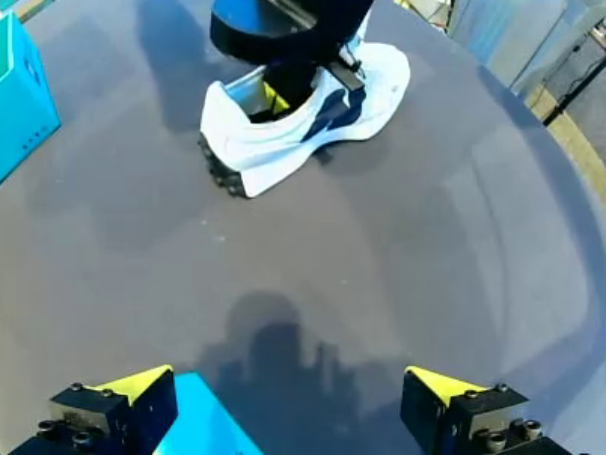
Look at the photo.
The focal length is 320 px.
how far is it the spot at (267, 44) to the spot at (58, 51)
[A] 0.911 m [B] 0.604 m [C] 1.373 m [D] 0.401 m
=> [B]
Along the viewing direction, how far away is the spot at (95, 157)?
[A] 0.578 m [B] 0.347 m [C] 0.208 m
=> [B]
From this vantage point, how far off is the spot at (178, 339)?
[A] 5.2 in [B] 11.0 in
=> [B]
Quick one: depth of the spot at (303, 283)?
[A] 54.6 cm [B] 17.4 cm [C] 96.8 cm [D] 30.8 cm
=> [D]
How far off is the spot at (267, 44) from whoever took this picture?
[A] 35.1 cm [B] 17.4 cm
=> [B]
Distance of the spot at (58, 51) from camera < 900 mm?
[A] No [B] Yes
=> [B]
